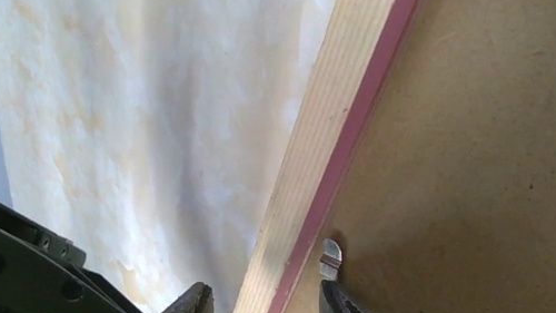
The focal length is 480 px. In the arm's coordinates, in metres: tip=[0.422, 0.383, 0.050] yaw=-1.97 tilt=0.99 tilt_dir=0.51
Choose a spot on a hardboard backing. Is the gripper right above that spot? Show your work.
Hardboard backing: pixel (538, 218)
Going straight down, the gripper lands at: (305, 274)
Error right in the picture ≈ 0.067 m
Error up in the picture ≈ 0.036 m
Picture right, in the arm's axes = (cos(yaw), sin(yaw)) = (cos(-1.97), sin(-1.97)) = (-0.389, -0.921)
Picture up, in the arm's axes = (-sin(yaw), cos(yaw)) = (0.921, -0.389)
Move = error right × picture right + error up × picture up = 0.067 × (-0.389, -0.921) + 0.036 × (0.921, -0.389) = (0.007, -0.076) m
New position = tip + move = (0.422, 0.383) + (0.007, -0.076) = (0.429, 0.307) m
Length of the move = √(0.007² + (-0.076)²) = 0.076 m
Lined up (within 0.02 m)? 0.076 ≥ 0.02, so no
